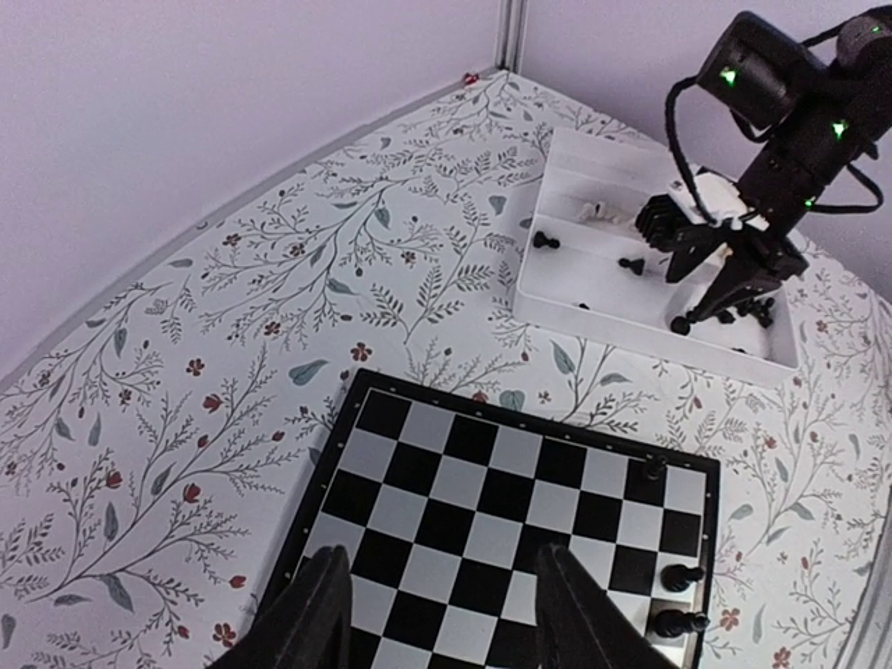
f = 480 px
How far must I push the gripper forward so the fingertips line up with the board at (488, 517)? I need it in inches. It's 6 in.
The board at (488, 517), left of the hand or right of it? That's right.
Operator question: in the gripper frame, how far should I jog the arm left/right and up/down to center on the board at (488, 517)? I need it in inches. Shift 1 in right and 6 in down.
